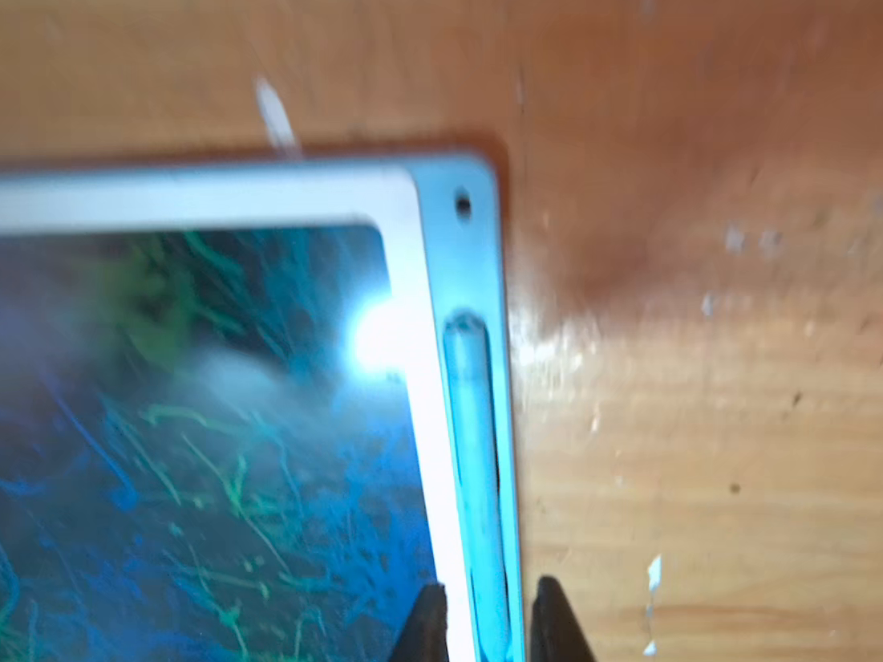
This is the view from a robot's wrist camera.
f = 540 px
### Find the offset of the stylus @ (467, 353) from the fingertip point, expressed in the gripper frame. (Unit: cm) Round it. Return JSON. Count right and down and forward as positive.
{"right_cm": -1, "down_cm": -2, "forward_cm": 4}

